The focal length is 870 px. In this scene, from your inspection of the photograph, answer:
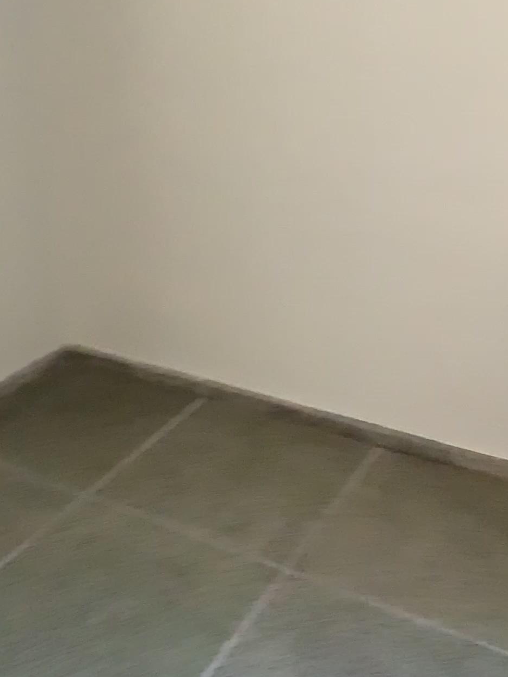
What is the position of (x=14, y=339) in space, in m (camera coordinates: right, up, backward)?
(-0.90, 0.00, -3.26)

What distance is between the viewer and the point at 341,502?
102 inches

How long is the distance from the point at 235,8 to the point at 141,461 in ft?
4.70

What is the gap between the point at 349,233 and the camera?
2645 mm

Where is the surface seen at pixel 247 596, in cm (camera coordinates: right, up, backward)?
(-2, -65, -225)

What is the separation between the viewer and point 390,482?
106 inches

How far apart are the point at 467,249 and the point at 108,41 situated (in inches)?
52.8

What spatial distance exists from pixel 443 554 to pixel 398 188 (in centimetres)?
103

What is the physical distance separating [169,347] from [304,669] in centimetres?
140

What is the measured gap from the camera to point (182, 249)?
296cm

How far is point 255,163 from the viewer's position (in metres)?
2.70

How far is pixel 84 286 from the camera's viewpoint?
3254mm

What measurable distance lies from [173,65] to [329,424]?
1.28 m

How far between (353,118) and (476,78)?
14.8 inches

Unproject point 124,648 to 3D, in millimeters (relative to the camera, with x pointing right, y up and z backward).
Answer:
(-301, -722, -2082)

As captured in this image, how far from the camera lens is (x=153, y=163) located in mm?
2882

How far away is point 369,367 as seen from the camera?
2792 millimetres

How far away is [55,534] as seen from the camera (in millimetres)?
2455
